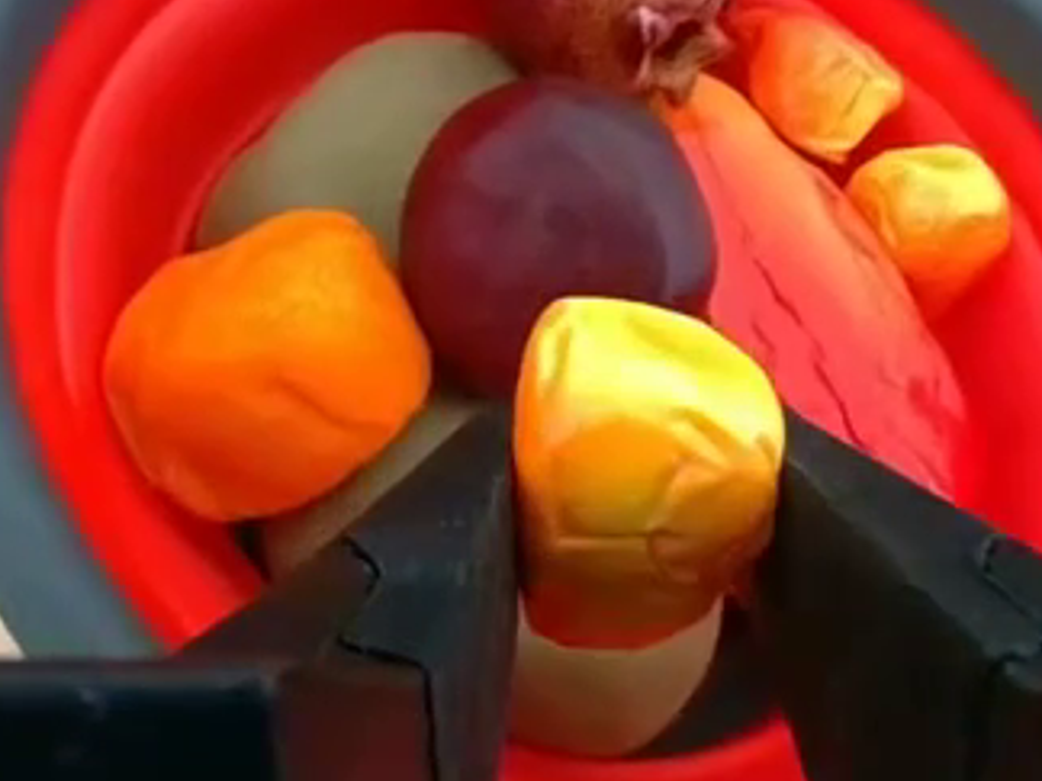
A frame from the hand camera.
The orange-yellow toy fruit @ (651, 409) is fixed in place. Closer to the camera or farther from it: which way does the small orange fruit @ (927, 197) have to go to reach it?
closer
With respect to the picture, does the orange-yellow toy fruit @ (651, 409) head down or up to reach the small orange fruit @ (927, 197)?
up
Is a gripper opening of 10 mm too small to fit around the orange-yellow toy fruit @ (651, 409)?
yes
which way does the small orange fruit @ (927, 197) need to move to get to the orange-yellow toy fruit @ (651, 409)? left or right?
left
